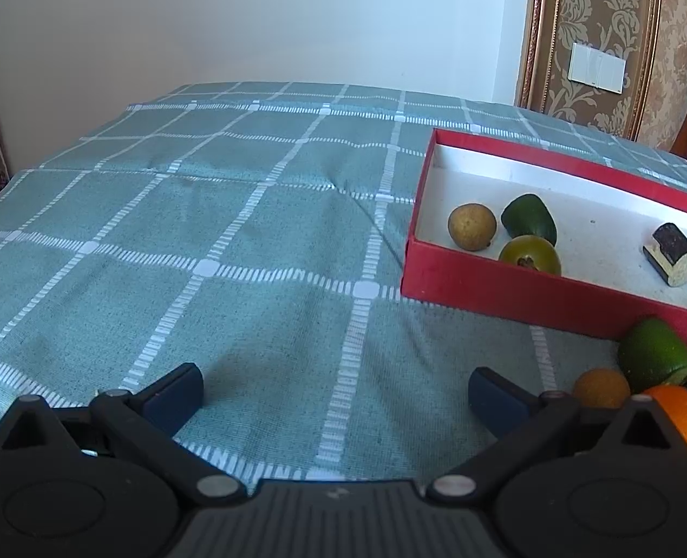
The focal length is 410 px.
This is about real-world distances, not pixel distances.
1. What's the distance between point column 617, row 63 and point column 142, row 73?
~1076 mm
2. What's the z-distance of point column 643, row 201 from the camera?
Estimated at 290 mm.
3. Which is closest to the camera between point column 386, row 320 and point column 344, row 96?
That would be point column 386, row 320.
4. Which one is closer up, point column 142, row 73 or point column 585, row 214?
The closer one is point column 585, row 214.
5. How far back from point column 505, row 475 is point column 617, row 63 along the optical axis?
615 mm.
